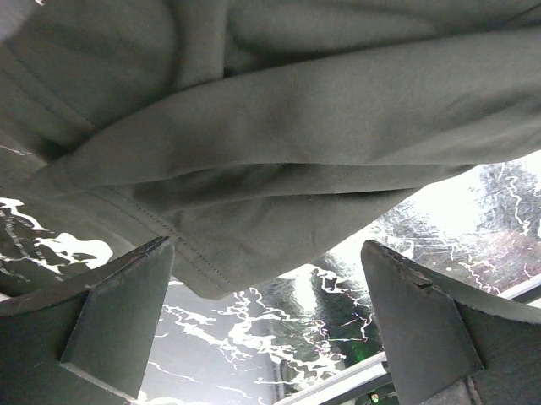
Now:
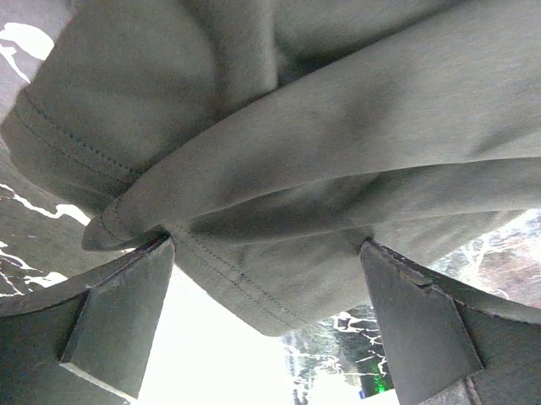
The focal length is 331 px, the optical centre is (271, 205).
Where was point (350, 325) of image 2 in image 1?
[336, 285]
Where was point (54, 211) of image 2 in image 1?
hidden
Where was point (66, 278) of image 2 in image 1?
[75, 239]
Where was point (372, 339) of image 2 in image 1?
[355, 300]
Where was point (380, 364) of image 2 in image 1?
[363, 328]
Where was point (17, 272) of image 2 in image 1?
[28, 233]
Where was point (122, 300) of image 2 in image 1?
on the gripper
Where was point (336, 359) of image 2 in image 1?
[323, 324]
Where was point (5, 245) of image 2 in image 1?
[21, 204]
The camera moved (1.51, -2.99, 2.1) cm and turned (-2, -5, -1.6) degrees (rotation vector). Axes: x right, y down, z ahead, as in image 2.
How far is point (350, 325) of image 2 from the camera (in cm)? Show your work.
Same point in image 1: (336, 285)
Lens distortion: small
With the camera's turn undone = (336, 285) rotated by (2, 5, 1.6) degrees = (364, 277)
Disparity in y = 277 - 325 = -48 px
Pixels from centre = 277 - 205 = 72 px
Depth = (focal length * move down - pixels from centre * move ahead) / disparity = (331 * (-2.99) - 72 * 2.1) / (-48) = (-989.69 - 151.2) / (-48) = -1140.89 / (-48) = 23.8 cm
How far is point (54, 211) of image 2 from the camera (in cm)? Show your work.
Same point in image 1: hidden, so can't triangulate
Depth by eye ≈ 14.8 cm
